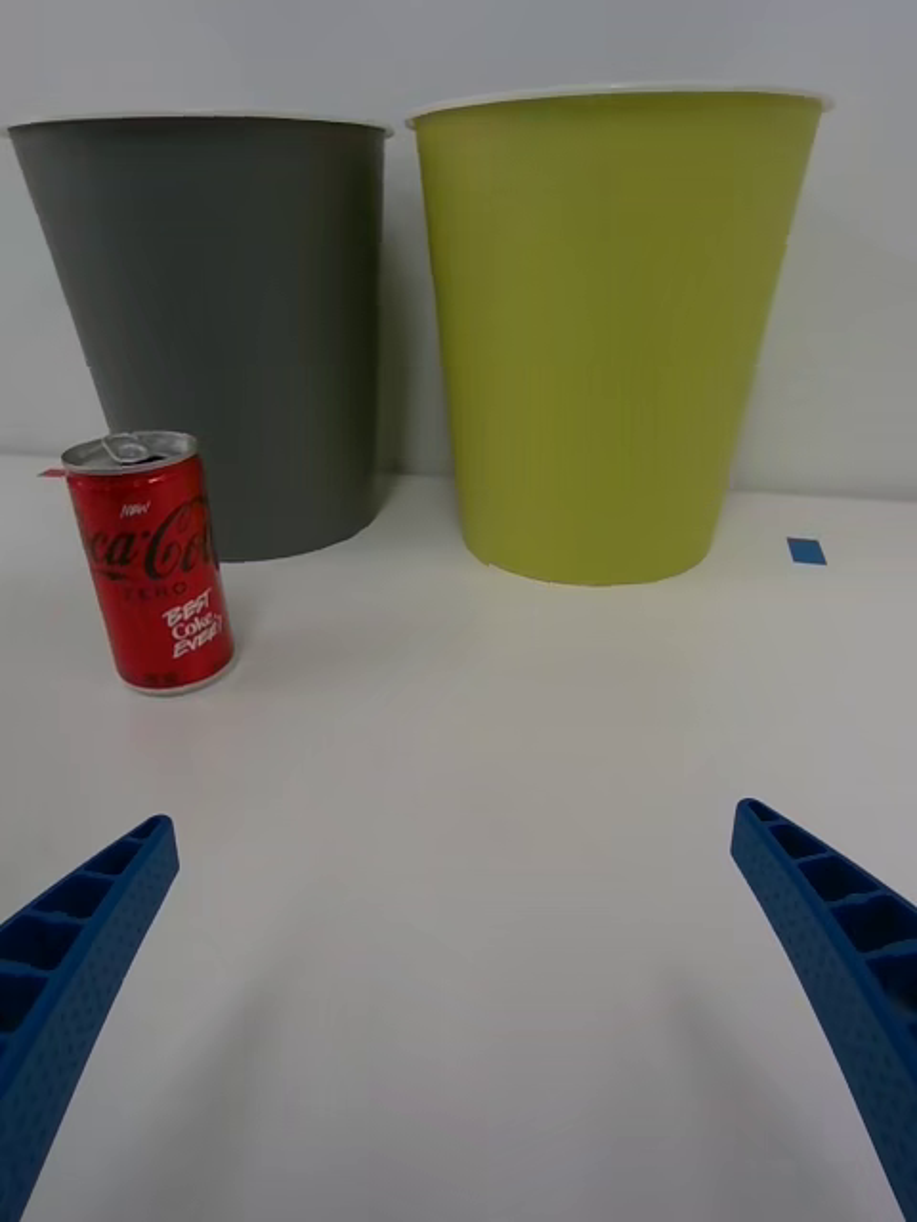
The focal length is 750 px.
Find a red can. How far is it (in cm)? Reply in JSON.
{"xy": [144, 520], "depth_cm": 28.8}
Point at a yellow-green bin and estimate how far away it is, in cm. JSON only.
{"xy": [602, 308], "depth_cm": 33.7}
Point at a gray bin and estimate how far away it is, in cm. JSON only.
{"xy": [247, 291], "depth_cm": 37.4}
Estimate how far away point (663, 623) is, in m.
0.38
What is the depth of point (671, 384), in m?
0.36
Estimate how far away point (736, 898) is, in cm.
22.9
